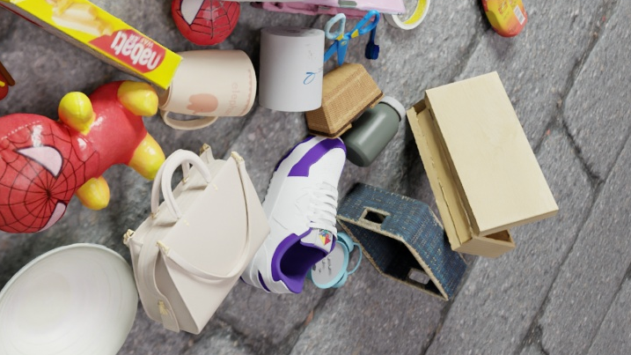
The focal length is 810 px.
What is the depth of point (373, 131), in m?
1.187
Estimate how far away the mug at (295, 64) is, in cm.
107.4
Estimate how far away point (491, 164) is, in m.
1.181
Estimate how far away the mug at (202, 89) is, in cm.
97.0
